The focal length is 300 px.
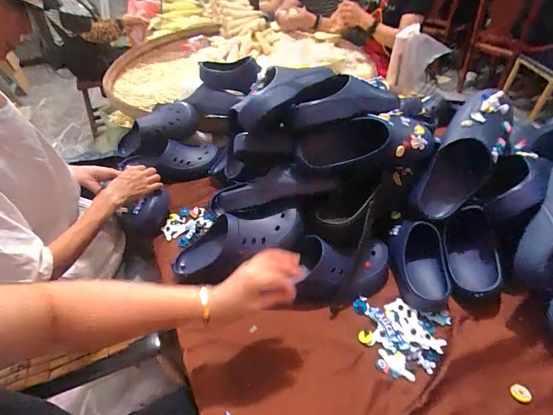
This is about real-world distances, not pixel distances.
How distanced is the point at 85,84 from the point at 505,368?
2.665 metres

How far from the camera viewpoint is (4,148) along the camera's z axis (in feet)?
1.775

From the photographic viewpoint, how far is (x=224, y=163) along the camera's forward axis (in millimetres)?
846

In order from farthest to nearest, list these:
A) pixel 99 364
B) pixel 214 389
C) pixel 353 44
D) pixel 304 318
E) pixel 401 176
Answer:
1. pixel 353 44
2. pixel 99 364
3. pixel 401 176
4. pixel 304 318
5. pixel 214 389

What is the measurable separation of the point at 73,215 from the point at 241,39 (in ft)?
3.966

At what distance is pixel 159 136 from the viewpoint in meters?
0.914

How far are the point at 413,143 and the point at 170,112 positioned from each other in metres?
0.702

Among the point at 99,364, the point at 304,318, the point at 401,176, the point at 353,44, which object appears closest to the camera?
the point at 304,318

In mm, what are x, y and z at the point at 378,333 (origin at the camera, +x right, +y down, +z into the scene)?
(181, 224, 535)

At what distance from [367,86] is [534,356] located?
1.806 ft

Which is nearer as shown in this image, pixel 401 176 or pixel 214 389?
pixel 214 389

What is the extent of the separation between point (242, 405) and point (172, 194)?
2.331ft

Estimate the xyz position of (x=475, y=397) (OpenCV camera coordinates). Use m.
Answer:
(0.308, 0.295, 0.465)

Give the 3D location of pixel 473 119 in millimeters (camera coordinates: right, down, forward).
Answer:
(381, -170, 583)

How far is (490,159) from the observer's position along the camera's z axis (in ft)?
1.844

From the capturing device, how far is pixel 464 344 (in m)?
0.520

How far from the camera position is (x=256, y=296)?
41.9cm

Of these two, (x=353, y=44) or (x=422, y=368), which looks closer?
(x=422, y=368)

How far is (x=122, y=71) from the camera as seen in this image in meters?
1.536

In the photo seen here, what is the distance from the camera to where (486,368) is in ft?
1.614

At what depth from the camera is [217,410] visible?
0.469 meters

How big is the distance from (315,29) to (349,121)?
1.334 metres

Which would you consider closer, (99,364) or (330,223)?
(330,223)
